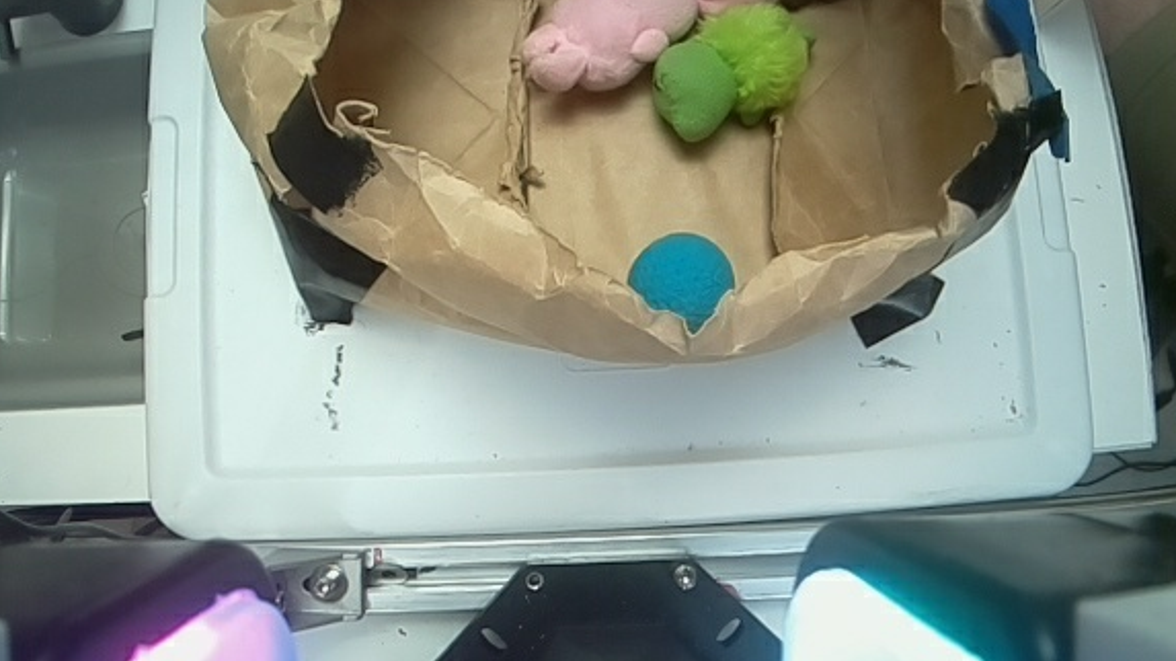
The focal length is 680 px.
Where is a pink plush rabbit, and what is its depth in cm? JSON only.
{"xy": [608, 27], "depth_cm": 26.5}
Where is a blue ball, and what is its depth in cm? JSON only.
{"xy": [682, 274], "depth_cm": 25.0}
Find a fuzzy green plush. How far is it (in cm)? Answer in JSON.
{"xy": [741, 66], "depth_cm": 26.1}
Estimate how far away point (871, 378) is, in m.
0.283
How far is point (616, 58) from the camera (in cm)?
26.7
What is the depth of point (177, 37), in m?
0.312
